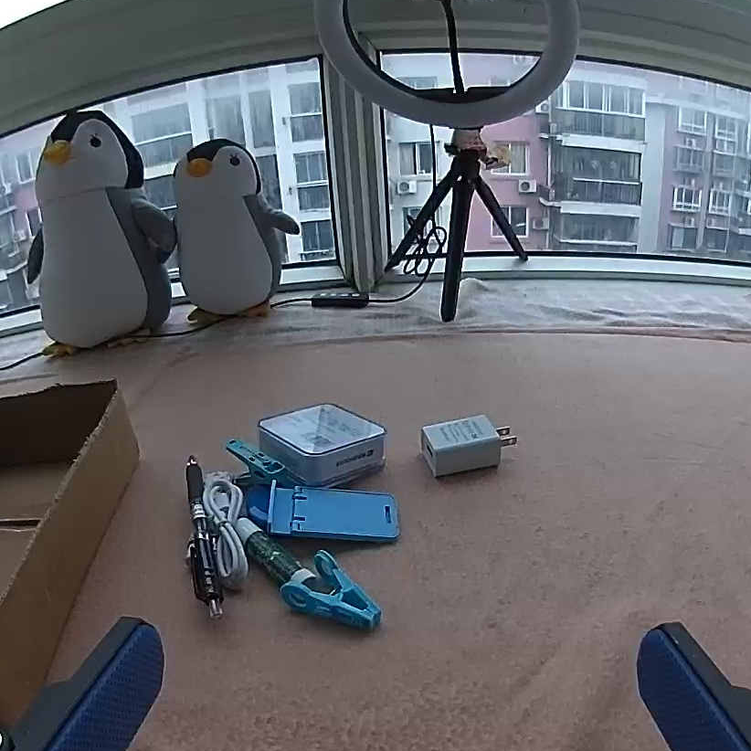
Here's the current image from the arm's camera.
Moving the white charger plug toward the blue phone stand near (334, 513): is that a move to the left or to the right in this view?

left

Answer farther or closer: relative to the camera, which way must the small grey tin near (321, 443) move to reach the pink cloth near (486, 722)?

closer

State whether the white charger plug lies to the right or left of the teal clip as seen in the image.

right

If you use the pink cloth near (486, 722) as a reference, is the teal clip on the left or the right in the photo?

left

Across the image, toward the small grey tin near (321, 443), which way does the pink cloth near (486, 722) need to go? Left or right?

left

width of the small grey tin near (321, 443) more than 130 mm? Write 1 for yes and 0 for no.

0

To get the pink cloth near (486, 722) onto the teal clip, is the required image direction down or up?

up

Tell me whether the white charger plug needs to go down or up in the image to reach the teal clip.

down

